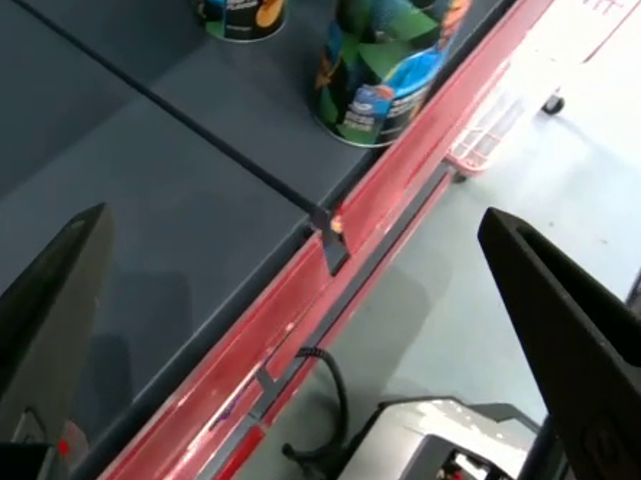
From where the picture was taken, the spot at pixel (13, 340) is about 0.078 meters away.
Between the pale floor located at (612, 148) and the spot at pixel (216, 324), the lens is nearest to the spot at pixel (216, 324).
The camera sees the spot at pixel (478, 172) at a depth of 1.565 meters.
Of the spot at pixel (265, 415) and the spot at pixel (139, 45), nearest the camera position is the spot at pixel (139, 45).
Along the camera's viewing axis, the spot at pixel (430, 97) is 0.335 meters out.
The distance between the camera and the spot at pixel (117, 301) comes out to 0.229 meters.
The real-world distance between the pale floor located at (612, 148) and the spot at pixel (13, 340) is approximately 2.043 meters.
